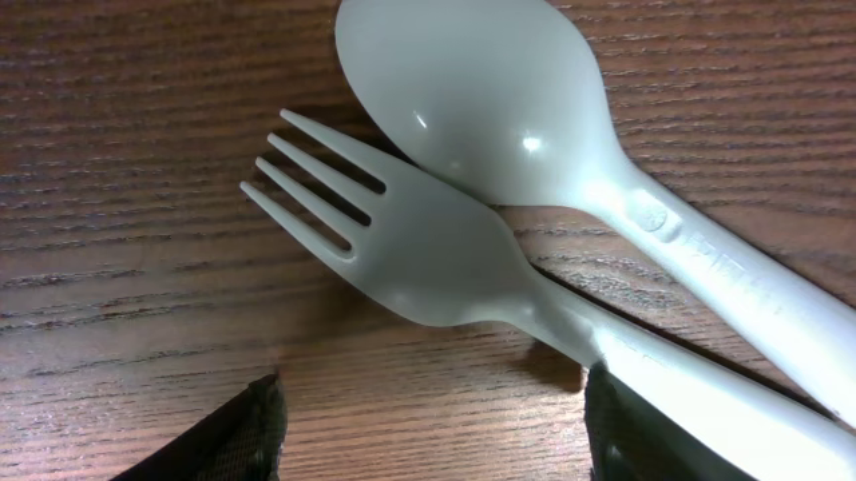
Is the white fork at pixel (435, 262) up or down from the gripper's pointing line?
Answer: up
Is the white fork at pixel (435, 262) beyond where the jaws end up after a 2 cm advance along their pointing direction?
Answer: nope
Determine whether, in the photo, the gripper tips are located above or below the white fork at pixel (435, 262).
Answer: below
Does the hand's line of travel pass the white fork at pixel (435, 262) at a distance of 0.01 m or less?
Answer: nope
